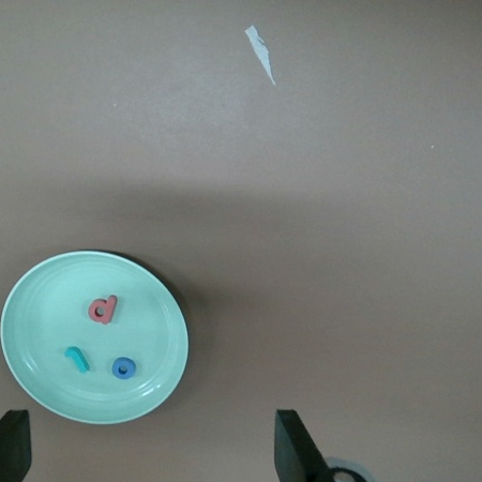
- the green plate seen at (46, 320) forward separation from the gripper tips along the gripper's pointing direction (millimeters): 288
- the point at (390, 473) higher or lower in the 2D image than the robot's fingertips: lower
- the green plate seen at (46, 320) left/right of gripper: left
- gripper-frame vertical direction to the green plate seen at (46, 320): down
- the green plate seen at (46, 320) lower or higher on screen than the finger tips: higher
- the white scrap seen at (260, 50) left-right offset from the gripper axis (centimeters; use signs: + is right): +8.4
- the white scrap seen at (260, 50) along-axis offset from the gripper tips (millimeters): 235
